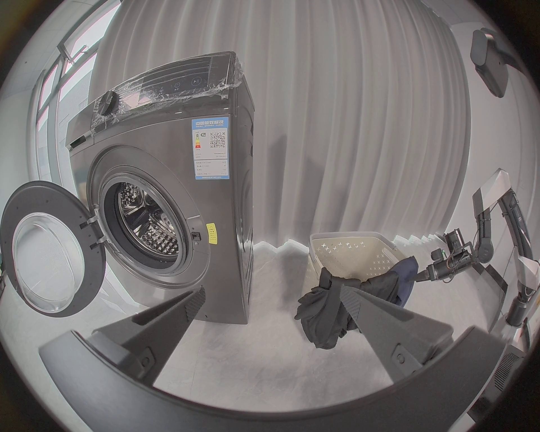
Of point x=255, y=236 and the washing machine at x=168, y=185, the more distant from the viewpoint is point x=255, y=236.
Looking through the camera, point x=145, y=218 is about 590 millimetres away.
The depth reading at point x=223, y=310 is 472 millimetres.
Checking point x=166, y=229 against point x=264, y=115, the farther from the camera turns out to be point x=264, y=115.
